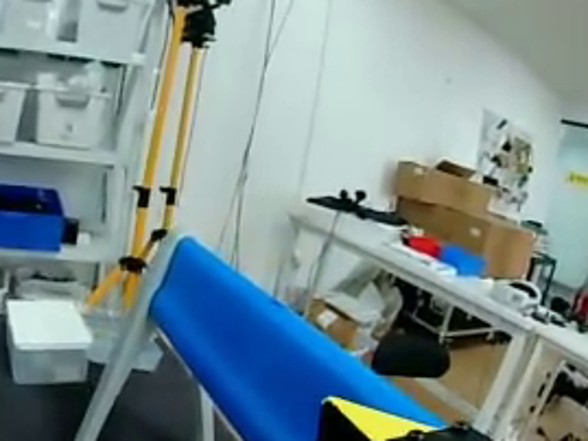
how far is it the surface at x=499, y=195 to the surface at x=357, y=79
Answer in m.

2.22 m

the depth at the surface at x=512, y=326? Answer in m.

1.54 m

What's the z-distance of the surface at x=394, y=33 from the camera? Answer in m.

3.20 m

